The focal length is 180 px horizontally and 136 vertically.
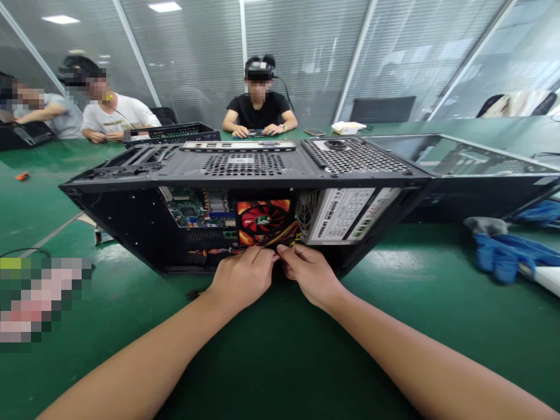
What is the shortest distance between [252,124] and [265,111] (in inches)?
5.75

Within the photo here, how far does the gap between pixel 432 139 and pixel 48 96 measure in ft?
8.166

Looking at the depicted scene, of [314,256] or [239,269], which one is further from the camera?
[314,256]

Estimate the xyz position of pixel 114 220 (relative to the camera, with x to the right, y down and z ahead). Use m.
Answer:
(-0.225, 0.019, 0.211)

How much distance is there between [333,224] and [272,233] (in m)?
0.150

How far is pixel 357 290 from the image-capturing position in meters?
0.346

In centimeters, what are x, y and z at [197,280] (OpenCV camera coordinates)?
(-15.2, 17.2, 30.9)

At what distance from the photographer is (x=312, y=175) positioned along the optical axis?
0.183 metres

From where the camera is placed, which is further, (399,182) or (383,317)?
(383,317)

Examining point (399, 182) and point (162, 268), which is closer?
point (399, 182)

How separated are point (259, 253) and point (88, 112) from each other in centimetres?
191.6

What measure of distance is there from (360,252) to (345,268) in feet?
0.213

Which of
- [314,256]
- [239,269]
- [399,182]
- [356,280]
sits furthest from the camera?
[356,280]

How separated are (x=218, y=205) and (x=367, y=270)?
0.327m

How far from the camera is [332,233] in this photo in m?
0.256

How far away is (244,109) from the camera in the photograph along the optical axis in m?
1.323

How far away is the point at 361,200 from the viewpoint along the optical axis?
0.687 ft

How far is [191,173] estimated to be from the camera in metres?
0.168

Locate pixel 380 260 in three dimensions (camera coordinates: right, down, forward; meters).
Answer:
(0.194, 0.134, 0.411)

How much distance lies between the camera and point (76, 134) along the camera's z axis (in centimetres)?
135.8

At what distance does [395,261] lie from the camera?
1.355 feet

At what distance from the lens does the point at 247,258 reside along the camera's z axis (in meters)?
0.253

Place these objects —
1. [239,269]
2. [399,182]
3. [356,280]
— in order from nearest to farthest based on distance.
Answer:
[399,182] → [239,269] → [356,280]
